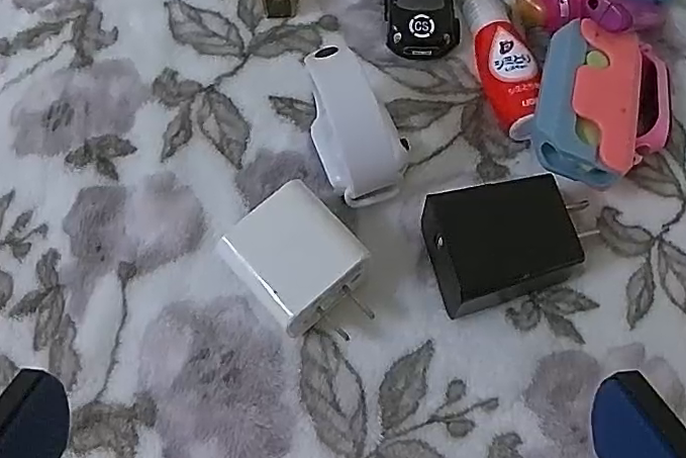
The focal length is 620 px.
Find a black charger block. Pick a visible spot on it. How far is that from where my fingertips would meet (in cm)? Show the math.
Where the fingertips would meet: pixel (324, 360), depth: about 13.1 cm
Black charger block: pixel (506, 240), depth: about 21.6 cm
Ahead = object depth - fingertip depth = 21.6 - 13.1 = 8.5 cm
Right of the fingertips: about 6.5 cm
Down from the fingertips: about -2.0 cm
Distance = sqrt(ahead^2 + right^2 + down^2) = sqrt(8.5^2 + 6.5^2 + (-2.0)^2) = 10.9 cm
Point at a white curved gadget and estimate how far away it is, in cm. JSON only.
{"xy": [360, 149], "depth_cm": 22.7}
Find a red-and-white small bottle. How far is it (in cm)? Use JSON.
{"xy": [506, 67], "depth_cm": 26.0}
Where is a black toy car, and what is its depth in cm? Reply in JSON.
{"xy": [421, 21], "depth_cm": 27.8}
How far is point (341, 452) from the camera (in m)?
0.216
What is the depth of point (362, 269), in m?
0.231
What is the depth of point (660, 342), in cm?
22.0
